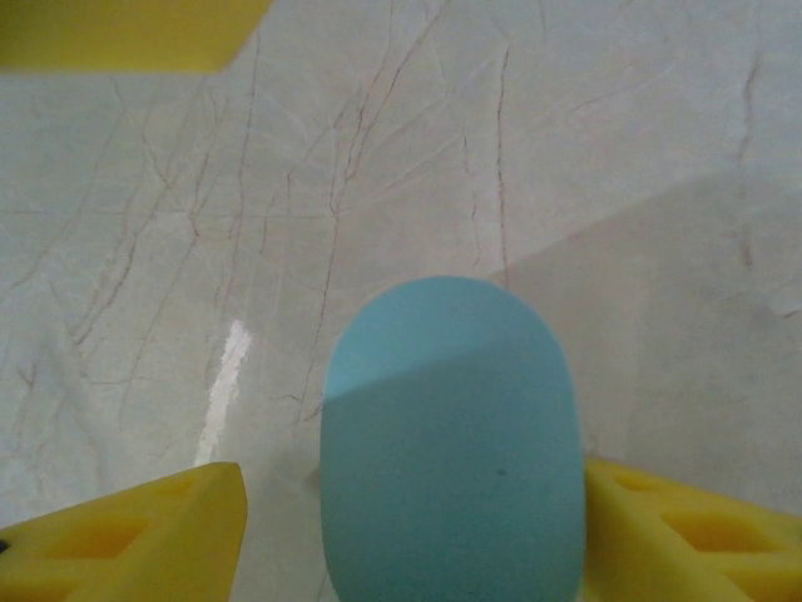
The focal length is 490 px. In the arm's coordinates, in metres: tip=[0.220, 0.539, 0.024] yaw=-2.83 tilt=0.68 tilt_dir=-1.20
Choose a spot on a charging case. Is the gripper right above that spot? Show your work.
Charging case: pixel (451, 452)
Going straight down, the gripper lands at: (403, 488)
Error right in the picture: about 0.009 m
Error up in the picture: about 0.008 m
Picture right, in the arm's axes = (cos(yaw), sin(yaw)) = (cos(-2.83), sin(-2.83)) = (-0.952, -0.307)
Picture up, in the arm's axes = (-sin(yaw), cos(yaw)) = (0.307, -0.952)
Move = error right * picture right + error up * picture up = 0.009 * (-0.952, -0.307) + 0.008 * (0.307, -0.952) = (-0.006, -0.010) m
Goal = tip + move = (0.220, 0.539) + (-0.006, -0.010) = (0.214, 0.529) m
Distance to move = sqrt((-0.006)^2 + (-0.010)^2) = 0.012 m
Lined up (within 0.02 m)? 0.012 < 0.02, so yes
